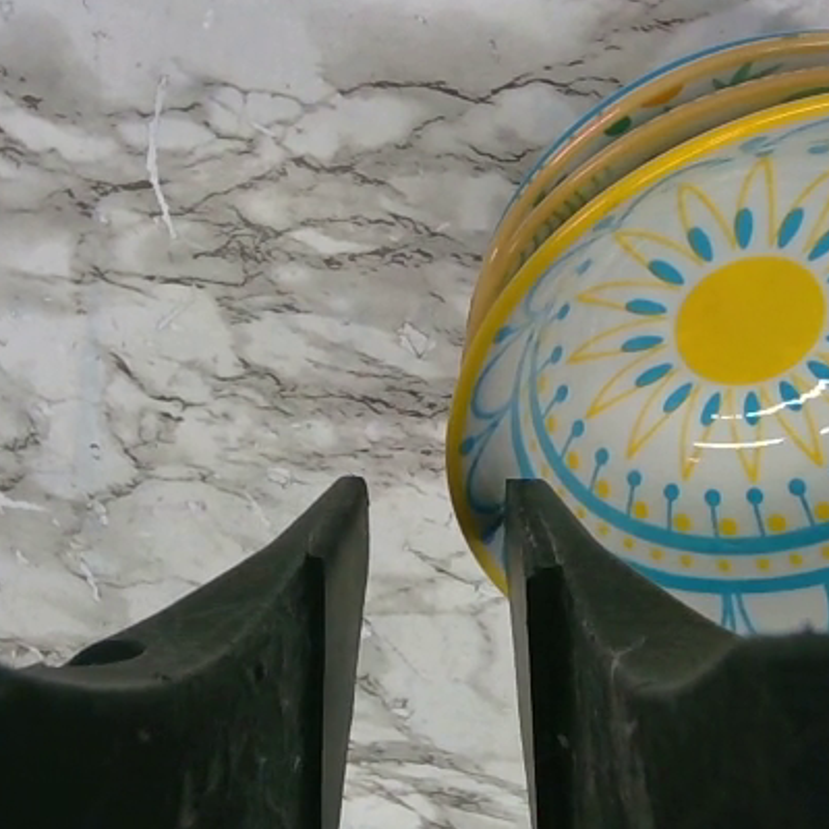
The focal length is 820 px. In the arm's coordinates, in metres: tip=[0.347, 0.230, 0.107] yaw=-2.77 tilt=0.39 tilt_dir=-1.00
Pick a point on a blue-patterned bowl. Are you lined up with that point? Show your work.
Blue-patterned bowl: at (817, 365)
Where the gripper would land: (471, 301)
Offset right in the picture ≈ 0.078 m
Offset up in the picture ≈ 0.009 m, ignoring height (the point only appears below the landing spot because of the viewpoint)
Picture right, in the arm's axes = (cos(yaw), sin(yaw)) = (cos(-2.77), sin(-2.77)) = (-0.932, -0.363)
Picture up, in the arm's axes = (-sin(yaw), cos(yaw)) = (0.363, -0.932)
Move = offset right × picture right + offset up × picture up = 0.078 × (-0.932, -0.363) + 0.009 × (0.363, -0.932) = (-0.069, -0.037) m
Target = tip + move = (0.347, 0.230) + (-0.069, -0.037) = (0.278, 0.193) m
Distance to move = √((-0.069)² + (-0.037)²) = 0.078 m
Lined up (within 0.02 m)? 0.078 ≥ 0.02, so no
